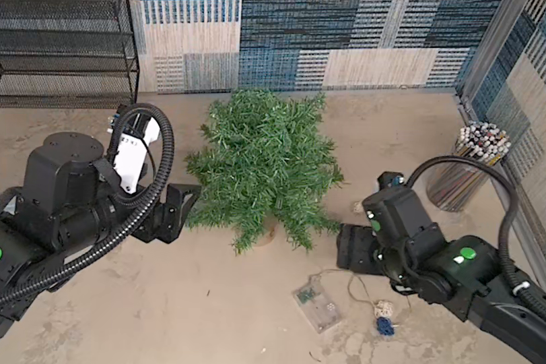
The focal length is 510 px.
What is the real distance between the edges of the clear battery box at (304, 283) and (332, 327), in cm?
8.5
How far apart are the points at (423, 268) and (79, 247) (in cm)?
38.2
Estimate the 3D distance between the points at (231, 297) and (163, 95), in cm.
55.3
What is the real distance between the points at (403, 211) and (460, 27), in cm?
71.8
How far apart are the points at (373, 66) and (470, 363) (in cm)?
67.2
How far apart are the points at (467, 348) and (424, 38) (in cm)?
66.0
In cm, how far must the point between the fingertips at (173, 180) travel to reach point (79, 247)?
18.3
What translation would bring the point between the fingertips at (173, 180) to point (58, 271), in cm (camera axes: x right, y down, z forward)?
-9.5, 7.0, -19.2
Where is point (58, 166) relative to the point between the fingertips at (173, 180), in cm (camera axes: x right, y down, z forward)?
-8.7, -2.8, -21.5
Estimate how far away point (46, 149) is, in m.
0.469
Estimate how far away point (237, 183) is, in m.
0.757
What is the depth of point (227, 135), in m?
0.741
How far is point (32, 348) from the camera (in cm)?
86.5
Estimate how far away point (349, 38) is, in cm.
116.5
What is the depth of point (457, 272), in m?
0.545
